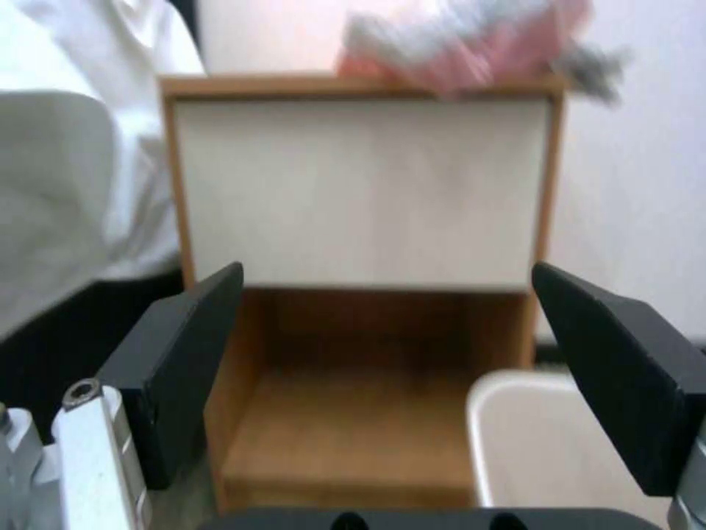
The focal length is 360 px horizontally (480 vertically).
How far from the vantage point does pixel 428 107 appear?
332 mm

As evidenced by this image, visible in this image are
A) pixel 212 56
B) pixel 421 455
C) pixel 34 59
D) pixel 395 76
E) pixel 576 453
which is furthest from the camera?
pixel 212 56

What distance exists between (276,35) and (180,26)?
0.525 ft

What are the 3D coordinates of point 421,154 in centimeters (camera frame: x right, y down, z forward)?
(6.5, -7.9, 34.6)

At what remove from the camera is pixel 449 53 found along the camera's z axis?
0.252 meters

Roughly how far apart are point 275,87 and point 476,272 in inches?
9.52

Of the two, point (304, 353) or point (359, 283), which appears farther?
point (304, 353)

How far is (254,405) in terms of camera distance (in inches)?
23.06

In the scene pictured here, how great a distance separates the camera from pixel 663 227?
0.677m

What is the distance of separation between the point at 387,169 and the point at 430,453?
12.92 inches

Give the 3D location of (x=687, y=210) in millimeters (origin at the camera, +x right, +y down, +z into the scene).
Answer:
(620, -76, 666)

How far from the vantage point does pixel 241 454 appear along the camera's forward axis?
1.689 ft

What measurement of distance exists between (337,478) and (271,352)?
0.259 metres

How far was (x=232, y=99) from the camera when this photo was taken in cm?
34.4

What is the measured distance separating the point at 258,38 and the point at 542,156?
525 millimetres

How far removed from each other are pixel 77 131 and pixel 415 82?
0.225 meters

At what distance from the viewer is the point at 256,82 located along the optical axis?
0.329 m

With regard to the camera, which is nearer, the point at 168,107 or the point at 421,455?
the point at 168,107

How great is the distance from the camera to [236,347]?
53.0 cm

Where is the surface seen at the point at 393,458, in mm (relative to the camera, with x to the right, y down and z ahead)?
(56, 208, 516)

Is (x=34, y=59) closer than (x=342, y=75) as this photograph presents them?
Yes

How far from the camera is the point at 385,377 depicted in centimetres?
64.6

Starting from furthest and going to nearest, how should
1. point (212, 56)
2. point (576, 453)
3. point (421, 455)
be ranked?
point (212, 56) → point (421, 455) → point (576, 453)
